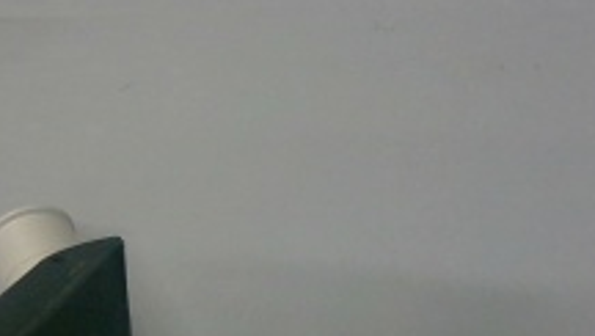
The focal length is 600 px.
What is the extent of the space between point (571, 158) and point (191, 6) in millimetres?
170

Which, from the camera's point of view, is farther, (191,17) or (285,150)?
(191,17)

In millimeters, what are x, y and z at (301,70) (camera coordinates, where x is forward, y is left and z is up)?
(234, -2, 37)

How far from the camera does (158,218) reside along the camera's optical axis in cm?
19.7

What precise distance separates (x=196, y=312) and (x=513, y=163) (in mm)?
109

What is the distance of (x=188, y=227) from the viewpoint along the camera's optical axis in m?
0.193

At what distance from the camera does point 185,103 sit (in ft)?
0.758

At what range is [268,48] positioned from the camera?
9.63 inches

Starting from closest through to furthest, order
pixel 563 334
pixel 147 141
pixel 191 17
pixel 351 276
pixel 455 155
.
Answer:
pixel 563 334, pixel 351 276, pixel 455 155, pixel 147 141, pixel 191 17

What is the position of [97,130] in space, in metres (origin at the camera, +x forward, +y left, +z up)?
(0.229, 0.074, 0.013)

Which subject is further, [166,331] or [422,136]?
[422,136]

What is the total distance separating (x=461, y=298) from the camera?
0.163 metres

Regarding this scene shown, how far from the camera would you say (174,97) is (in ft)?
0.769

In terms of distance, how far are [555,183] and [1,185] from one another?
18.9cm

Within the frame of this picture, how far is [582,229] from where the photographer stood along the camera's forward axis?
0.171 metres

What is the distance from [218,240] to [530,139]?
0.348 ft

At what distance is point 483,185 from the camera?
18.6 centimetres

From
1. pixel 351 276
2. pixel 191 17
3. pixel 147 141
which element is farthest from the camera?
pixel 191 17

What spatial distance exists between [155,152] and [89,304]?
13.9 cm

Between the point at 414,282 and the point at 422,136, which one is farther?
the point at 422,136

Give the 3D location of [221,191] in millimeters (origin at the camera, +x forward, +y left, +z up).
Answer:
(200, 25, -8)

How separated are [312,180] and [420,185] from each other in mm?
35

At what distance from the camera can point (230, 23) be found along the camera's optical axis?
0.849ft
